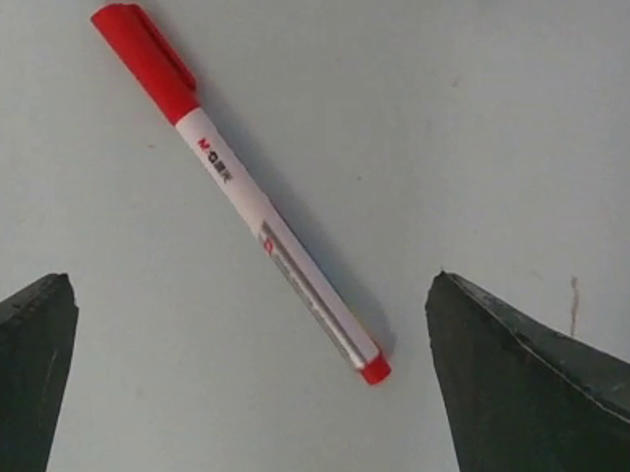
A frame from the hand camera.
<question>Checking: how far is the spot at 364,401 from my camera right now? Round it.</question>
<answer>~22 cm</answer>
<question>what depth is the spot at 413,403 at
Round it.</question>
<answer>~22 cm</answer>
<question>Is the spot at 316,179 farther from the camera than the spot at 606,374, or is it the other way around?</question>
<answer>the spot at 316,179</answer>
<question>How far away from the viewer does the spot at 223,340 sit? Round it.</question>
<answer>~22 cm</answer>
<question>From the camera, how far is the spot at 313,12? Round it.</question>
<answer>~20 cm</answer>
